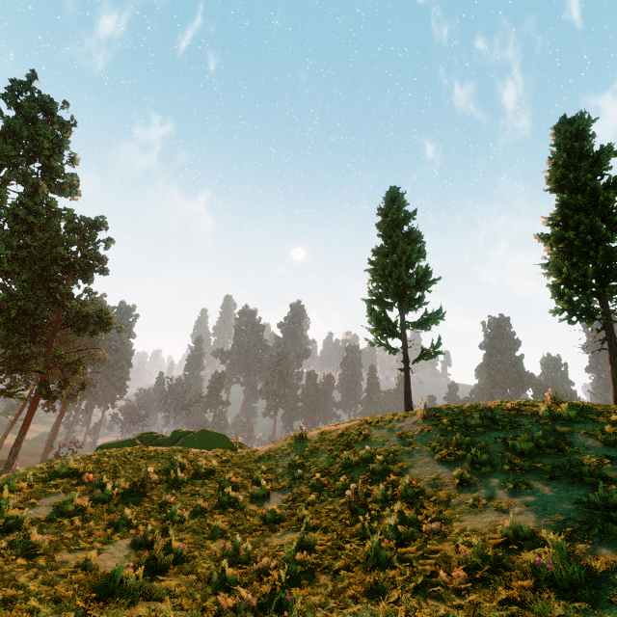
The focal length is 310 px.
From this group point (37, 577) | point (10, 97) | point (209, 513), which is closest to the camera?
point (37, 577)

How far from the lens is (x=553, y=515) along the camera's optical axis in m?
5.91

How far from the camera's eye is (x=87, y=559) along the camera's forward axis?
17.0ft

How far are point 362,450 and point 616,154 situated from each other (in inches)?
792

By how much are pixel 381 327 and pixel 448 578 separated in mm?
13652

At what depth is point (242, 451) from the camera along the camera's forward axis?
52.1ft

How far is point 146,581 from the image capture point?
4.53m

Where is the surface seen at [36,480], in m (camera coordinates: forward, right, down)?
(9.27, -8.19, 5.17)

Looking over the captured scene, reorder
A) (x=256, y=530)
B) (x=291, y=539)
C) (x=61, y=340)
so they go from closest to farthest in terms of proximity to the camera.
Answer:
(x=291, y=539) → (x=256, y=530) → (x=61, y=340)

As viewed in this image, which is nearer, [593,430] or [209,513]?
[209,513]

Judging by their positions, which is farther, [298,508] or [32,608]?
[298,508]

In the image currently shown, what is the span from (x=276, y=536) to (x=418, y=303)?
16.8 m

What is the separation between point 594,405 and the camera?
1240 cm

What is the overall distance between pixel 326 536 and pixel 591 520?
516cm

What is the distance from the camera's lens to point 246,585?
5094mm

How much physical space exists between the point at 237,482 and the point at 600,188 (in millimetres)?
20754

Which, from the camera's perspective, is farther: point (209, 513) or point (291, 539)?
point (209, 513)

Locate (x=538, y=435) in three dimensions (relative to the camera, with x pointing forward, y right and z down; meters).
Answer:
(9.34, 6.96, 3.84)

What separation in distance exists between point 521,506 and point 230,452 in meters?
12.5

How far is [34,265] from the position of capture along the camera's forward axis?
30703 millimetres

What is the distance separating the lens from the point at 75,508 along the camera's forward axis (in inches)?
290

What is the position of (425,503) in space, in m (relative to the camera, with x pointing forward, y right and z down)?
(7.75, 2.94, 4.91)

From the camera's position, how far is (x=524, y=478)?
777 centimetres
